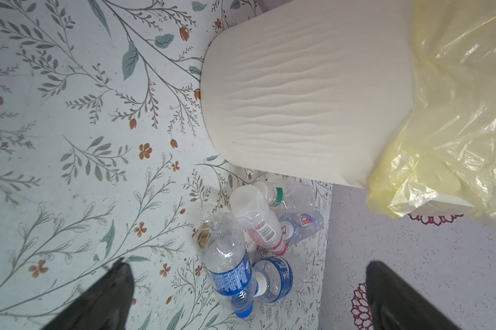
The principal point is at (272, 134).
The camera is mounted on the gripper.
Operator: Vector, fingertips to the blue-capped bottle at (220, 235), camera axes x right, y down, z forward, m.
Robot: (-0.040, 0.068, 0.219)
